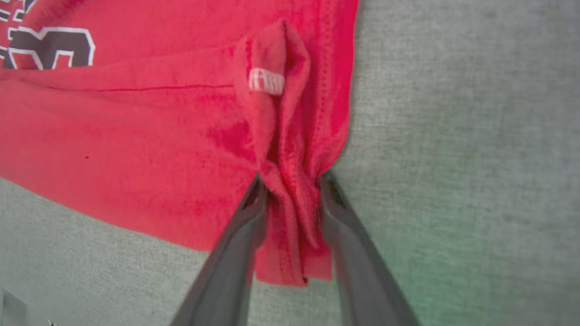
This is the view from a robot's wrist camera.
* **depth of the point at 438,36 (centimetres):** 8.0
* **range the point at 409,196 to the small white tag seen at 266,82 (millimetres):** 66
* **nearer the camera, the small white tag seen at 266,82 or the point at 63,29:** small white tag seen at 266,82
